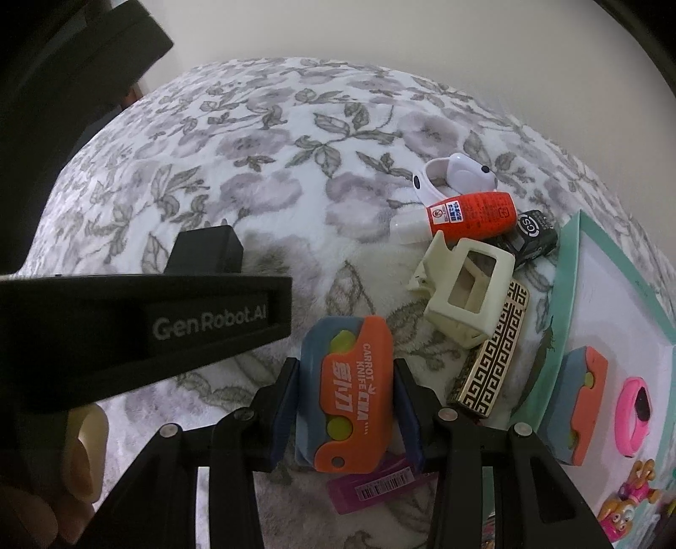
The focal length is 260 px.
Taking depth into account, point (352,131) and point (538,158) are 21.5 centimeters apart.
The scene depth at point (352,131) is 20.4 centimeters.
Point (162,406) and point (184,166) are 21.2 centimeters apart.
In the real scene, point (455,343) and point (360,132) are separated by 19.5 centimeters, point to point.
In camera coordinates, point (538,158) has a depth of 20.3 centimeters.
